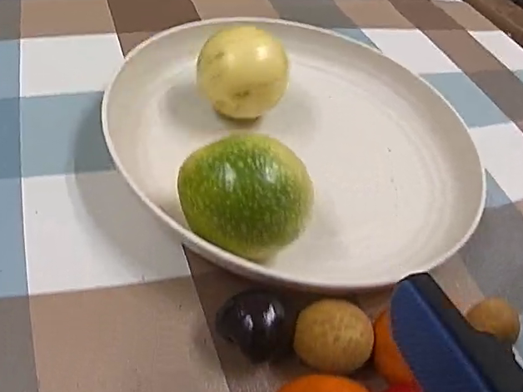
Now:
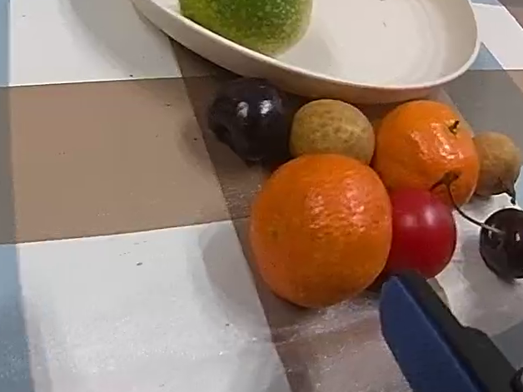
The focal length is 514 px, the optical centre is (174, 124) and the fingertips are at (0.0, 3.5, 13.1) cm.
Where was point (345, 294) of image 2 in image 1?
out of view
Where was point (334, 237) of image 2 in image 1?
out of view
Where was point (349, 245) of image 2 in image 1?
out of view
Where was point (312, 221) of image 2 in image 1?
out of view
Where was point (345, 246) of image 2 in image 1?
out of view
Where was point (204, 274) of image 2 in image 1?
out of view
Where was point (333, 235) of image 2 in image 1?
out of view
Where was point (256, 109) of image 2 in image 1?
[260, 320]
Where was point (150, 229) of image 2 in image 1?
out of view
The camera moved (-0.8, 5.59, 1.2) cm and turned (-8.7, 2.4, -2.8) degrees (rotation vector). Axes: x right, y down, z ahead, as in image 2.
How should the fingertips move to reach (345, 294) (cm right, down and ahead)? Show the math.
Match in image 1: out of view, so can't triangulate
Depth by eye ≈ 14.3 cm
Right of the camera ≈ 5.1 cm
Down from the camera ≈ 5.1 cm
Offset = (right, down, depth) - fingertips = (5.1, 5.1, 14.3) - (0.0, 3.5, 13.1) = (5.1, 1.6, 1.2) cm
Would the fingertips close on that exact spot? no
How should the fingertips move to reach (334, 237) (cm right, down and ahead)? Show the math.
Match in image 1: out of view, so can't triangulate
Depth by eye ≈ 13.9 cm
Right of the camera ≈ 4.5 cm
Down from the camera ≈ 3.2 cm
Offset = (right, down, depth) - fingertips = (4.5, 3.2, 13.9) - (0.0, 3.5, 13.1) = (4.5, -0.3, 0.8) cm
Would the fingertips close on that exact spot? maybe
